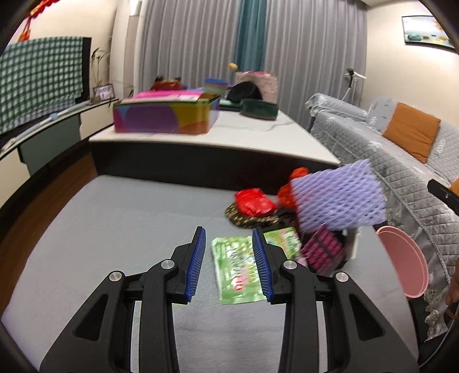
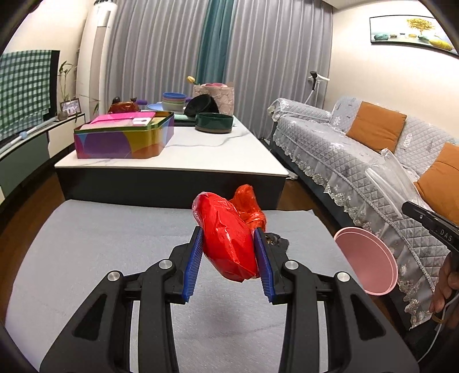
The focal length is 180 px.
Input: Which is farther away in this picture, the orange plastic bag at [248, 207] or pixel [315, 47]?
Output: pixel [315, 47]
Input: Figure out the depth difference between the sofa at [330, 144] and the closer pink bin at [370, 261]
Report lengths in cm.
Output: 49.2
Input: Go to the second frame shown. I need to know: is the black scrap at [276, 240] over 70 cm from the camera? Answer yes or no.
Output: No.
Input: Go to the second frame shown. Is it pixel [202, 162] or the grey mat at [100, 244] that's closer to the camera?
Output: grey mat at [100, 244]
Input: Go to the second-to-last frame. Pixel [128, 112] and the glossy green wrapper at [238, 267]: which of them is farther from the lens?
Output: pixel [128, 112]
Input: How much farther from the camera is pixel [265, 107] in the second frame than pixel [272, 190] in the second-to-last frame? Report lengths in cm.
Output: 170.5
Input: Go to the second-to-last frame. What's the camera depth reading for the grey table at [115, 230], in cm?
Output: 25.2
